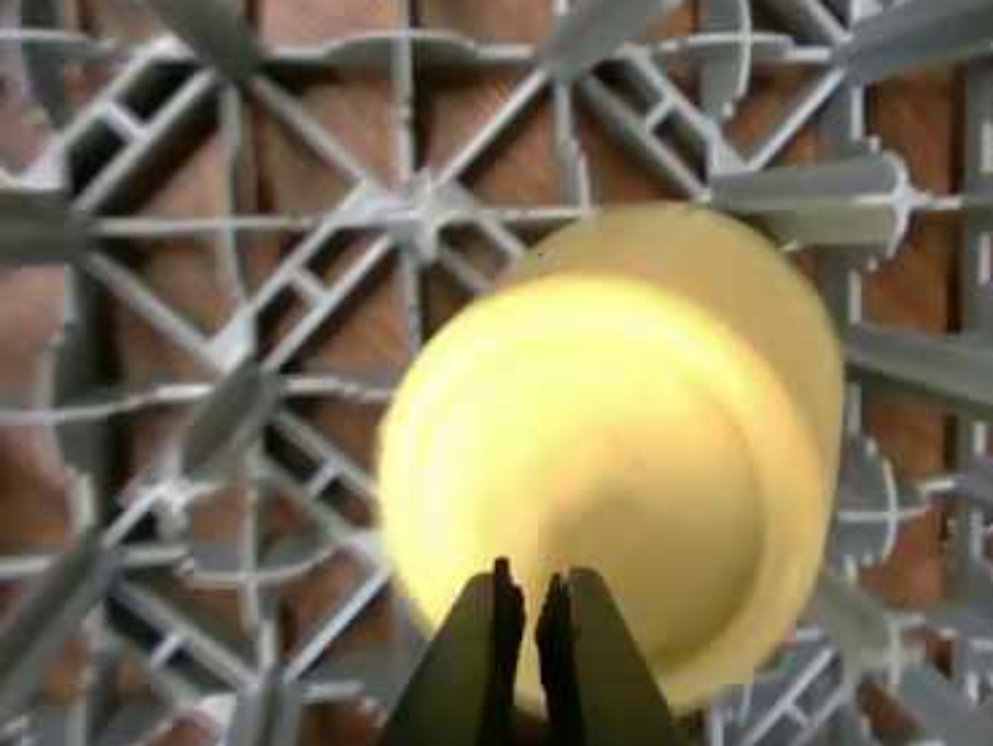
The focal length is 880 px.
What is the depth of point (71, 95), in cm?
18.7
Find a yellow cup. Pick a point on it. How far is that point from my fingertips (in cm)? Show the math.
Where the fingertips would meet: pixel (530, 618), depth ≈ 9.5 cm
Yellow cup: pixel (612, 429), depth ≈ 10.7 cm
Ahead = object depth - fingertip depth = 10.7 - 9.5 = 1.2 cm
Right of the fingertips ≈ 1.0 cm
Down from the fingertips ≈ -1.9 cm
Straight-line distance = sqrt(ahead^2 + right^2 + down^2) = sqrt(1.2^2 + 1.0^2 + (-1.9)^2) = 2.5 cm
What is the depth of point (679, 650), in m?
0.108
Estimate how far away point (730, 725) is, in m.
0.227
